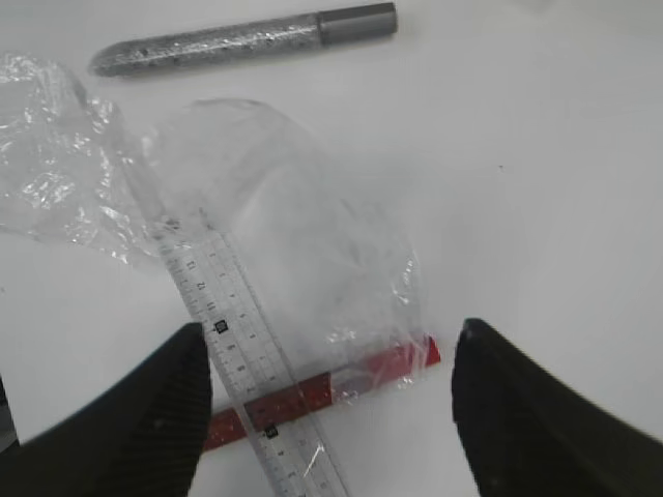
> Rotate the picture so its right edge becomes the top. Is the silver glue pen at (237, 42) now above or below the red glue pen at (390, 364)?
Below
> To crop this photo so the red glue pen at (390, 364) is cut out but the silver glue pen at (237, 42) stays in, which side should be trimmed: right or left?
Right
